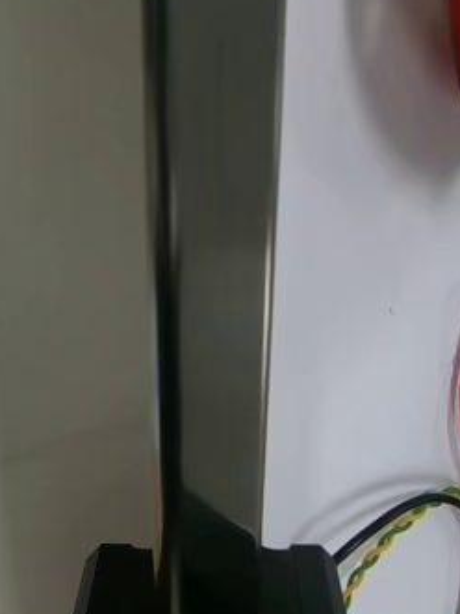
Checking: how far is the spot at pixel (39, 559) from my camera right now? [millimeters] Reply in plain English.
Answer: The depth is 151 millimetres.
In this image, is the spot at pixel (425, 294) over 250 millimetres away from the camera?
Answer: no
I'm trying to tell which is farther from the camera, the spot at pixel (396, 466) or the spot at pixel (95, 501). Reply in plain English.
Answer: The farther one is the spot at pixel (396, 466).
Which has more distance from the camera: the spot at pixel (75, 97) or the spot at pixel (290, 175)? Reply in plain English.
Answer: The spot at pixel (290, 175) sits farther back.
